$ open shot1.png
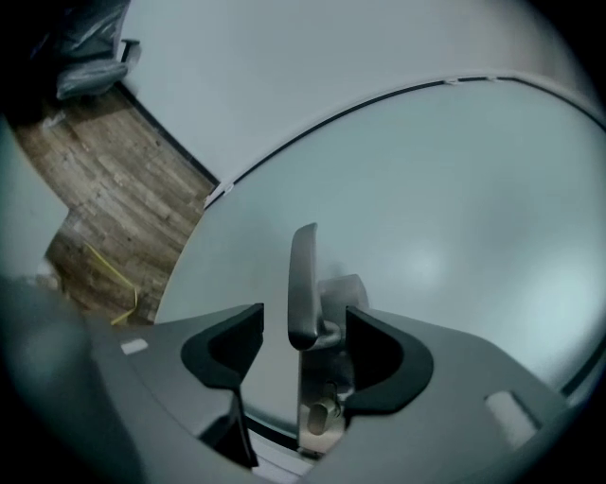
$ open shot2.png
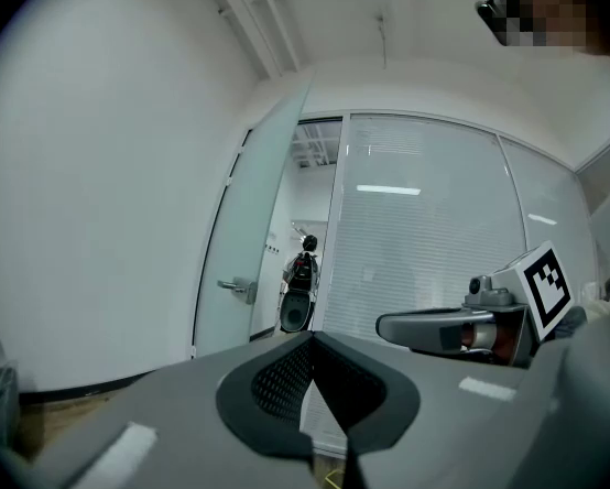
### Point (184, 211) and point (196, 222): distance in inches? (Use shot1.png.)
4.4 inches

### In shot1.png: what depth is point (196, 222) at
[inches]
32.7 inches

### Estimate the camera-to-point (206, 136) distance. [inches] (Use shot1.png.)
26.5 inches

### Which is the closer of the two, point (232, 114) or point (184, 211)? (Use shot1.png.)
Point (232, 114)

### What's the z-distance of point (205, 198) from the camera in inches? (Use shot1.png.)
35.7 inches

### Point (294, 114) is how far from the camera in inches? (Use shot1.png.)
23.0 inches

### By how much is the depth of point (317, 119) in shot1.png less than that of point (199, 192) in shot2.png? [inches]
23.2 inches

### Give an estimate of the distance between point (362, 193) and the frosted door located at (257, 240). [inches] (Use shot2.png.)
25.1 inches

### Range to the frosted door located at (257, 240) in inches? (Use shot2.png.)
21.9 inches

